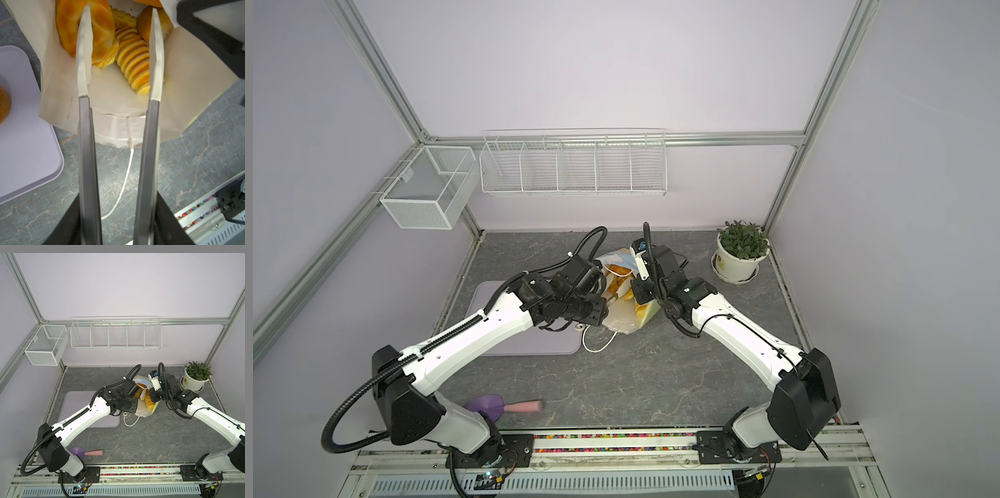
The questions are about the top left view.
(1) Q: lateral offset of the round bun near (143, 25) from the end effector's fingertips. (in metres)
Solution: For the round bun near (143, 25): 0.054 m to the right.
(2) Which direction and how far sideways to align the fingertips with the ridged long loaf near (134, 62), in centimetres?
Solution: About 3.7 cm to the right.
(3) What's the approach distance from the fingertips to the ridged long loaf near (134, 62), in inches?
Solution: 7.7 in from the fingertips.
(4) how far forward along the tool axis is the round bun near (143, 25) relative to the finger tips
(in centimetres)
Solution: Roughly 22.8 cm.
